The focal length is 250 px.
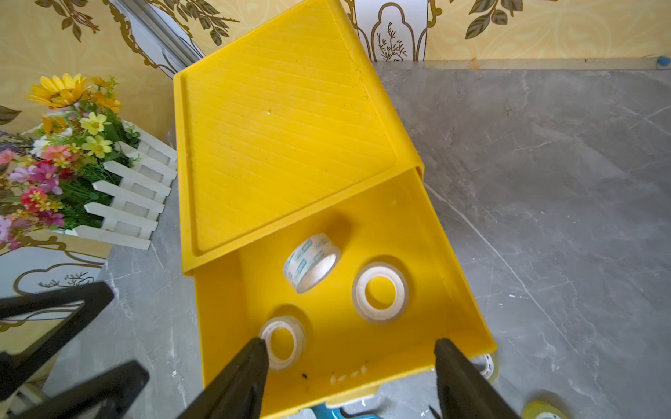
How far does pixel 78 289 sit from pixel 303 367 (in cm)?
17.2

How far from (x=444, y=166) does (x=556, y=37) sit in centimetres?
24.9

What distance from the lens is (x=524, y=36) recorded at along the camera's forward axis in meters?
0.377

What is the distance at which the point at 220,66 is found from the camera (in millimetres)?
241

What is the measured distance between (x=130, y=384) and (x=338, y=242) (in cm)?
15.6

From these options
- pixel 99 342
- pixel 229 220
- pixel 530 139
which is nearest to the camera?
pixel 229 220

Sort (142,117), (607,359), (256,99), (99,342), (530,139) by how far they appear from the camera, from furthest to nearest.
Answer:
(142,117) → (99,342) → (530,139) → (607,359) → (256,99)

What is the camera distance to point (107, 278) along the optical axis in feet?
1.684

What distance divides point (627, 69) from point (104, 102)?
2.723ft

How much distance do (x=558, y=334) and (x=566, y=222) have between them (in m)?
0.131

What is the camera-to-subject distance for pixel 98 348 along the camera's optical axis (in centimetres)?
46.8

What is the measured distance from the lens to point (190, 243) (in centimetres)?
18.8

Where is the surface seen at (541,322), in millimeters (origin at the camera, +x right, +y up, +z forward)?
(249, -127, 286)

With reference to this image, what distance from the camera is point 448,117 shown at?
402 mm

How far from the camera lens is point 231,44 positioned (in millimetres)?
244

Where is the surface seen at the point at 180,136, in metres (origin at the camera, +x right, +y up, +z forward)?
(-0.138, 0.061, 0.228)

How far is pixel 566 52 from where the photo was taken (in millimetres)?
377

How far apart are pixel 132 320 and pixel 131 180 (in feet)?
0.786

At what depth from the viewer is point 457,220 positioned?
13.74 inches

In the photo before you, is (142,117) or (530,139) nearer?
(530,139)

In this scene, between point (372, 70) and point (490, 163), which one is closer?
point (372, 70)

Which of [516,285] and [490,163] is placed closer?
[516,285]

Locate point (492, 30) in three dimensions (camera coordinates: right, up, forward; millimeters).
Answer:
(251, 265, 384)
